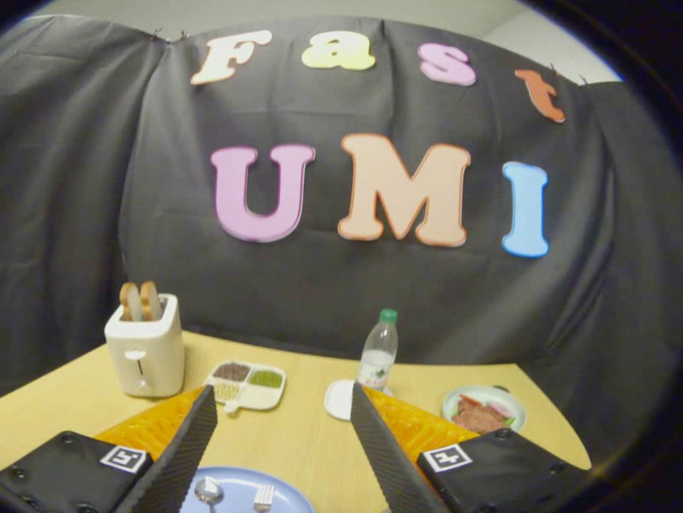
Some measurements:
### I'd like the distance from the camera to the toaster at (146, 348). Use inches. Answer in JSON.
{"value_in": 14.4}

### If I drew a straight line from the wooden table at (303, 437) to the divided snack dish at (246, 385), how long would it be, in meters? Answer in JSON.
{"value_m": 0.171}

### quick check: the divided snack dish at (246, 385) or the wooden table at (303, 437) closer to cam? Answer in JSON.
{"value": "wooden table"}

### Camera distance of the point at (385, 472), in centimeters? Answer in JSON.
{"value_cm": 7.3}

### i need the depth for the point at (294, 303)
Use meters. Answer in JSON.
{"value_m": 0.739}

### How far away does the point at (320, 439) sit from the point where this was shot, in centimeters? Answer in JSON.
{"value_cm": 36.1}

